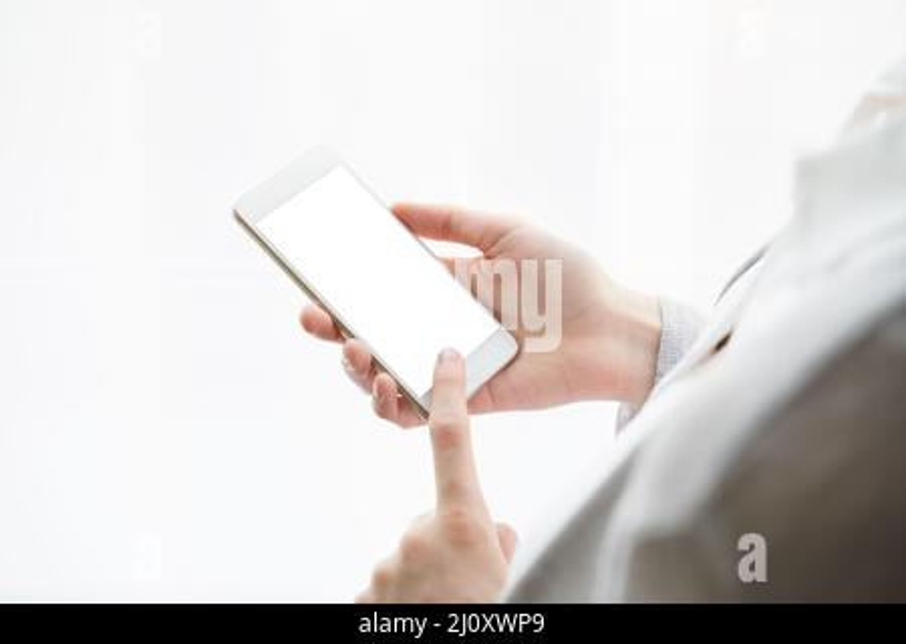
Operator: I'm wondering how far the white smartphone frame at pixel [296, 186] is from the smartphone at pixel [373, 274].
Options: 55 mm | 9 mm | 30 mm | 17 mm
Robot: 55 mm
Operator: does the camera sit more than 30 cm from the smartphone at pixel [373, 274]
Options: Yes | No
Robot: Yes
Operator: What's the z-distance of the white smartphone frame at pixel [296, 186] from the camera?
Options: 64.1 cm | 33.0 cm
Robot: 64.1 cm
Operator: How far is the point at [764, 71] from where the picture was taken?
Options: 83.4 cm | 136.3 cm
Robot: 83.4 cm
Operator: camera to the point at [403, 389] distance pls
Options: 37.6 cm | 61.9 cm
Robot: 61.9 cm
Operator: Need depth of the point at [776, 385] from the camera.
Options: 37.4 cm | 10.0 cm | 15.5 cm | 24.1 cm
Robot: 37.4 cm
